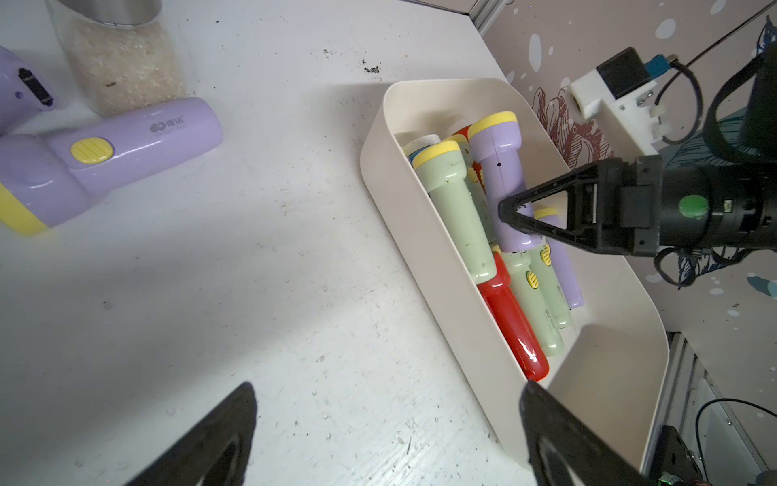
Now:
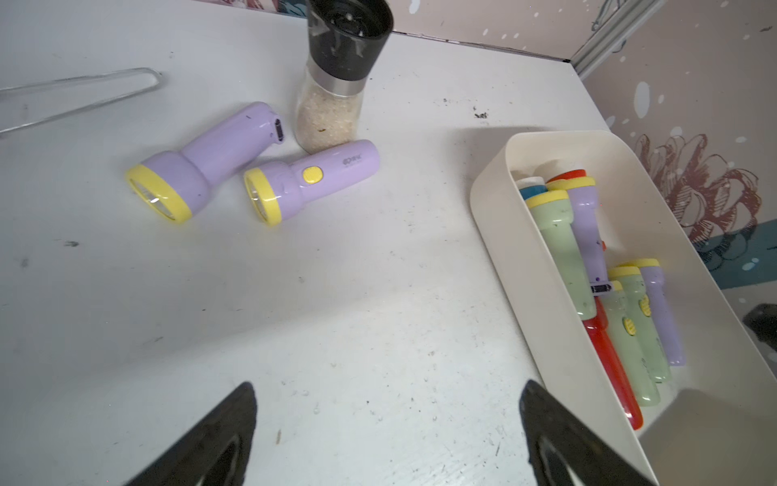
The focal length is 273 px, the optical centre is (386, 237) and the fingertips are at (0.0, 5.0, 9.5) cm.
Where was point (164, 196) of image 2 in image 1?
out of view
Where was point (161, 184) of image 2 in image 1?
out of view
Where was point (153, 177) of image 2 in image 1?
out of view
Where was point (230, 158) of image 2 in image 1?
out of view
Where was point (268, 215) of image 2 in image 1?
[7, 221]
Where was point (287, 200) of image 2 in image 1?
[49, 193]
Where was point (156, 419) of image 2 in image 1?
out of view
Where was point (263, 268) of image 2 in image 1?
[29, 301]
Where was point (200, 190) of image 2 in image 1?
out of view
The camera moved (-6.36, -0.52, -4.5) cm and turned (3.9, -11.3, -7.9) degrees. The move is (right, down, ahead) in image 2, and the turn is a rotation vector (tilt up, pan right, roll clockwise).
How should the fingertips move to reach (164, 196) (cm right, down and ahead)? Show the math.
In image 1: out of view, so can't triangulate
Depth ≈ 18.4 cm
Right of the camera ≈ -15.0 cm
Down from the camera ≈ -2.6 cm
From the fingertips = (right, down, depth) - fingertips = (-15.0, -2.6, 18.4) - (0.0, 5.0, 9.5) = (-15.0, -7.6, 8.9) cm
Would closing now pinch that exact spot? no
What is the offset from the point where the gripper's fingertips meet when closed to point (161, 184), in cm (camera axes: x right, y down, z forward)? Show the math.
In image 1: out of view, so can't triangulate
Depth ≈ 18.3 cm
Right of the camera ≈ -15.1 cm
Down from the camera ≈ -3.3 cm
From the fingertips = (right, down, depth) - fingertips = (-15.1, -3.3, 18.3) - (0.0, 5.0, 9.5) = (-15.1, -8.3, 8.8) cm
Would closing now pinch that exact spot? no
